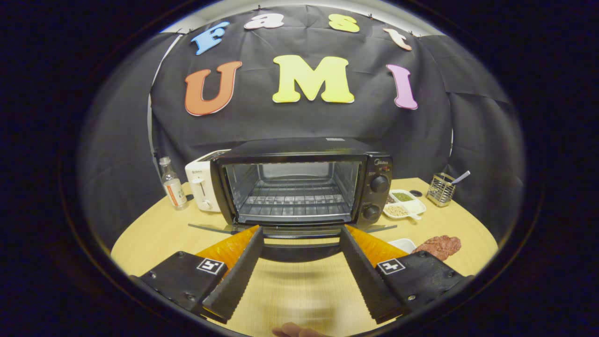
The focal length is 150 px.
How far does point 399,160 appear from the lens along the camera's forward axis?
0.662 meters

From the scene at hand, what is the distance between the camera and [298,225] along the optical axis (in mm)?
296

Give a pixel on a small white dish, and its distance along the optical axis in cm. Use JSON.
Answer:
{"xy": [403, 244], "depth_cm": 19.8}

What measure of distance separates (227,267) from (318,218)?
0.264 m

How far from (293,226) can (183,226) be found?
0.311m

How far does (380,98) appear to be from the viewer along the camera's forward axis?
0.552 m

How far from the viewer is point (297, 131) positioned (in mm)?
598

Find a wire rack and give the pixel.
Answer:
(293, 201)

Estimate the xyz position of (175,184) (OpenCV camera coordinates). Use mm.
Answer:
(-395, 46, 332)

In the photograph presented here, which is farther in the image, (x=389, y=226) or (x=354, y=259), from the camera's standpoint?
(x=389, y=226)

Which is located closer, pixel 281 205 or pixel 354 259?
pixel 354 259

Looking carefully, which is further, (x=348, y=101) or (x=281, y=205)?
(x=348, y=101)

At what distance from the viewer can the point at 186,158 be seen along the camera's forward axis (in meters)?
0.571

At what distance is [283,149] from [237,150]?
0.344ft

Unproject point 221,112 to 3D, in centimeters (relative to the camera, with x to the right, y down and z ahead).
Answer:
(-35.9, -29.6, 53.2)

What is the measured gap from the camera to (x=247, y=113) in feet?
1.812

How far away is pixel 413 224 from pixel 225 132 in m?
0.766

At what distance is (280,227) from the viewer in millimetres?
295

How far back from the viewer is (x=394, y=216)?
0.322 metres
